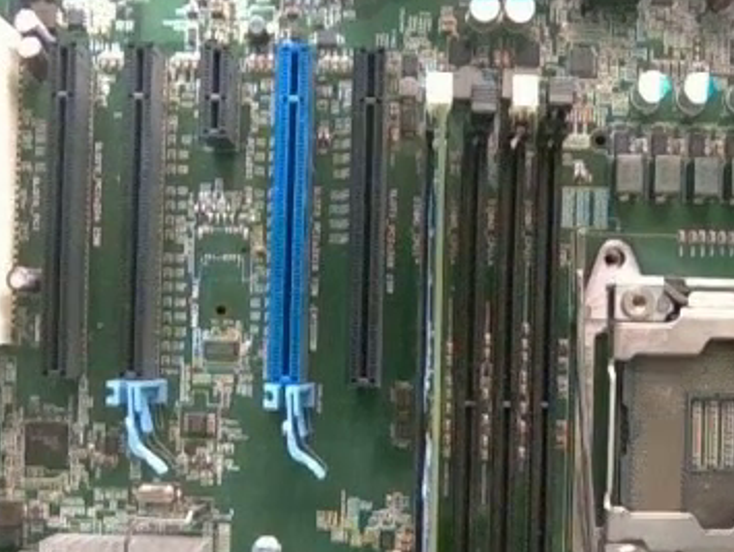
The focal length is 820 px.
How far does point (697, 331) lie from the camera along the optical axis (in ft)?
0.698

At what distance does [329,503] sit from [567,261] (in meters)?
0.094

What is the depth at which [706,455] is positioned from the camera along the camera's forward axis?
21.5 centimetres

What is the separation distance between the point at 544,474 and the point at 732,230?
3.38 inches

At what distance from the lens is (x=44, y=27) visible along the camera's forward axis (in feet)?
0.770

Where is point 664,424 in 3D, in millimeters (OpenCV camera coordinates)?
(82, 41, 216)

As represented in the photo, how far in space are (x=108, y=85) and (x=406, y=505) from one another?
0.472 feet

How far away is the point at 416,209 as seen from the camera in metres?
0.230

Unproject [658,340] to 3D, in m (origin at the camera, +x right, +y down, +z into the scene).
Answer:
(0.078, 0.017, 0.213)

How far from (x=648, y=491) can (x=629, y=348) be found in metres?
0.040

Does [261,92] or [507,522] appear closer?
[507,522]

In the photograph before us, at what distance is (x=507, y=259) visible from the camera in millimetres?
224

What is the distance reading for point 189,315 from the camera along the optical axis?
230 mm

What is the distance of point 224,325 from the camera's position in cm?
22.9

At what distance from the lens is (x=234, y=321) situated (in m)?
0.229

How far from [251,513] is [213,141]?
103 millimetres

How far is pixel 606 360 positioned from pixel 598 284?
0.070 ft

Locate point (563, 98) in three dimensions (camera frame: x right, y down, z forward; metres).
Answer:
(0.050, -0.045, 0.210)

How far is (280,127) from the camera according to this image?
22.5 centimetres
